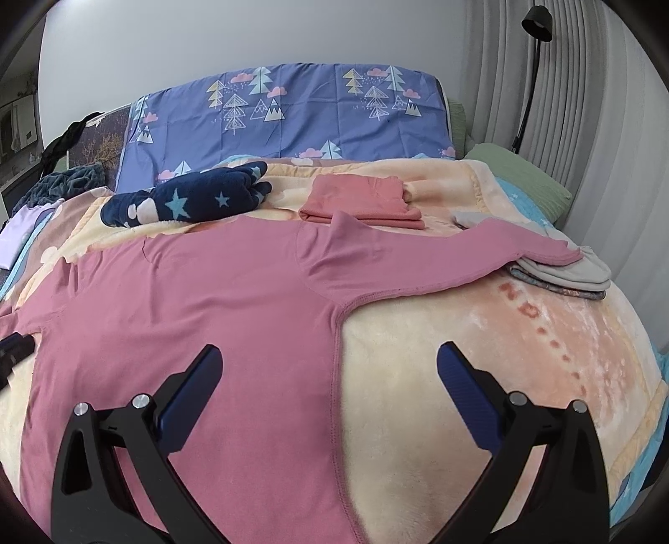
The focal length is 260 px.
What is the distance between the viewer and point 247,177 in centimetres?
42.5

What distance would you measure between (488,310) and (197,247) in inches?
14.67

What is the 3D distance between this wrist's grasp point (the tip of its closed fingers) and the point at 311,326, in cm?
10.2

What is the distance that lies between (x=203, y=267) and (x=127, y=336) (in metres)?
0.130

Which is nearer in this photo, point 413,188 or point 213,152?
point 413,188

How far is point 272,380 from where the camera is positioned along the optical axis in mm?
191

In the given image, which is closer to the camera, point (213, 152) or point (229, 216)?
point (229, 216)

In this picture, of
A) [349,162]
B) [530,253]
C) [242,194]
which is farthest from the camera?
[349,162]

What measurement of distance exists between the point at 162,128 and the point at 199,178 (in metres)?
0.799

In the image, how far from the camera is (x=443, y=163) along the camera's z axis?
61.0 centimetres

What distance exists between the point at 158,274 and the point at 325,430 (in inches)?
10.85

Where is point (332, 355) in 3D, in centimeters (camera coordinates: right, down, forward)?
(0.1, 6.9, 20.5)

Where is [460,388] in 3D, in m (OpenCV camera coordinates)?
(0.052, 0.047, 0.086)

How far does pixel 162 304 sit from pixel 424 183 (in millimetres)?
590

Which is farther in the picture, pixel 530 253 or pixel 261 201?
pixel 261 201

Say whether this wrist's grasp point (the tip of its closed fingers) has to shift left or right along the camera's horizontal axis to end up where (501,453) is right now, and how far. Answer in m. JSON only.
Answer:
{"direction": "right", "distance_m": 0.044}

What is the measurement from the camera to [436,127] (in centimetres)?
95.6

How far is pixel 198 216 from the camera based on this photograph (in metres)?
0.401

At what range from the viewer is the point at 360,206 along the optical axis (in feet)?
1.331

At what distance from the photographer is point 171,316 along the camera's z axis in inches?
9.20

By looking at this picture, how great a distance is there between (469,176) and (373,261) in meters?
0.508

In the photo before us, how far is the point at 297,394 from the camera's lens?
0.181 metres

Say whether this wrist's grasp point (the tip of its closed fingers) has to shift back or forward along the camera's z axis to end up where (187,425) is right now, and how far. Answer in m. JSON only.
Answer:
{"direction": "back", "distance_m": 0.060}

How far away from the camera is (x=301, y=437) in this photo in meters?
0.155

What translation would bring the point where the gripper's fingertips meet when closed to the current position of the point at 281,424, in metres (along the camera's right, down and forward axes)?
(-0.038, 0.076, 0.033)

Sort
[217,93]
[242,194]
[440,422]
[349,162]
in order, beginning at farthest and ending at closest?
[217,93]
[349,162]
[242,194]
[440,422]

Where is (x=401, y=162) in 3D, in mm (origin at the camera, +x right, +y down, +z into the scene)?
(181, -282, 608)
